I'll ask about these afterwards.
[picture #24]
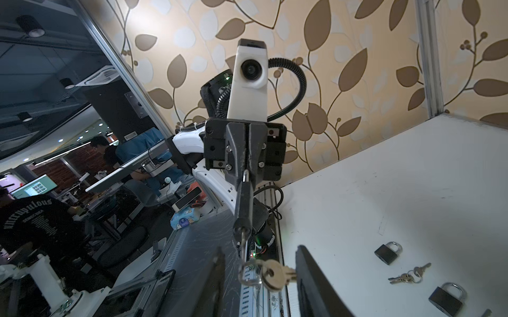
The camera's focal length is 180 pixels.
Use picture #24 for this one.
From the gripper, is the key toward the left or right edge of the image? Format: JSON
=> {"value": "right"}
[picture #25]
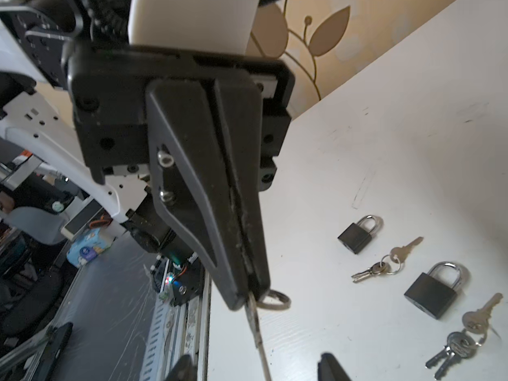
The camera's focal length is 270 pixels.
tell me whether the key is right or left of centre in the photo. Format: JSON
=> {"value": "right"}
